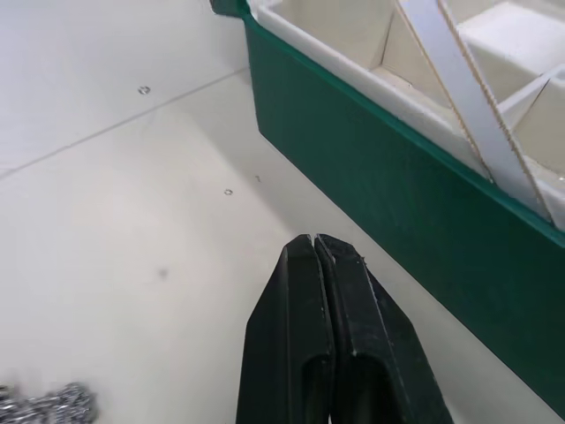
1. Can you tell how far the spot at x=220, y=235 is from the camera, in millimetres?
145 mm
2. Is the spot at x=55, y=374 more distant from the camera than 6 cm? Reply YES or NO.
YES
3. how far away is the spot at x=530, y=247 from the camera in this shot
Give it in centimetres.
8.4 cm
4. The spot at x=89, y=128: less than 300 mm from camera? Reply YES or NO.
YES
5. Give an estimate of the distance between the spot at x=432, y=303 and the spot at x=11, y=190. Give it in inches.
7.6 in
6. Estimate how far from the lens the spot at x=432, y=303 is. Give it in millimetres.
128 mm
